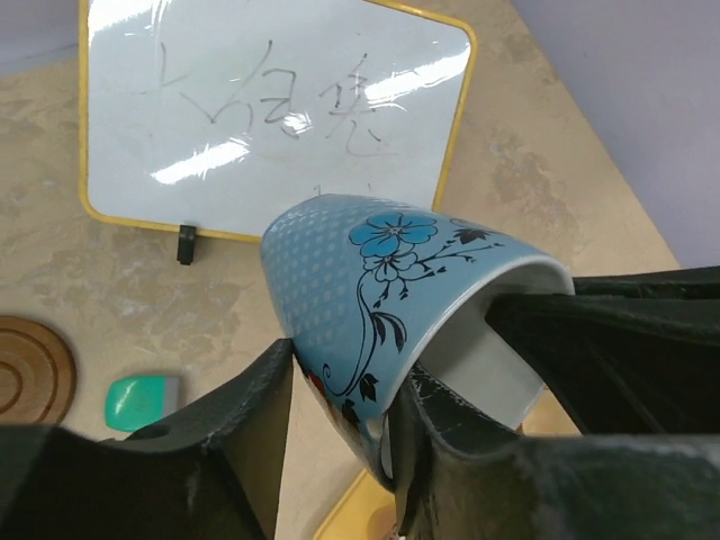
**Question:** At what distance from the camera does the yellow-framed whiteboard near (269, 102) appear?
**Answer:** 13.8 inches.

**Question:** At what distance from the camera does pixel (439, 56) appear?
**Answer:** 14.3 inches.

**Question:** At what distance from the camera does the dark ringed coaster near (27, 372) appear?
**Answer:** 13.1 inches.

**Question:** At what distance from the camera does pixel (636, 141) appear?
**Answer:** 21.3 inches.

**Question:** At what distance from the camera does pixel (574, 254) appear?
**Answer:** 19.9 inches.

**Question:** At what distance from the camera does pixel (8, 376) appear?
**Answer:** 12.9 inches.

